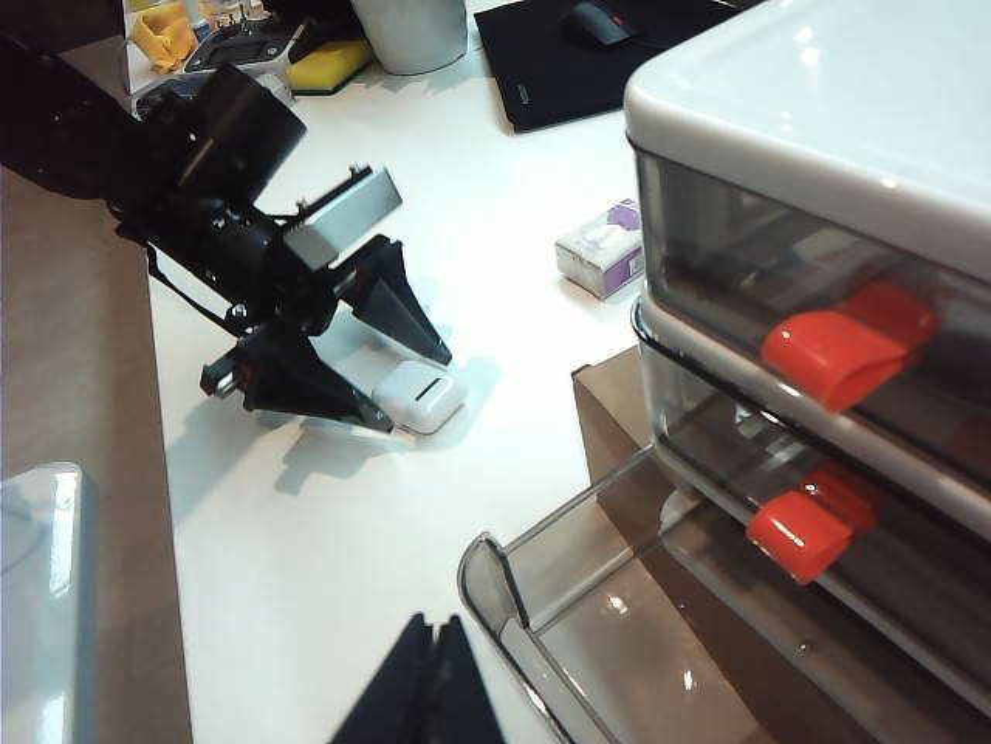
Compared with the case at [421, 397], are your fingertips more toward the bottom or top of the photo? bottom
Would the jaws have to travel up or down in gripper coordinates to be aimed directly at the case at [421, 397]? down
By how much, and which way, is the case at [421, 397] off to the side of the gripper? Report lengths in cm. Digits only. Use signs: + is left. +4.8
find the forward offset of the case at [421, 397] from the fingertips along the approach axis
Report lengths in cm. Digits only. 29.5
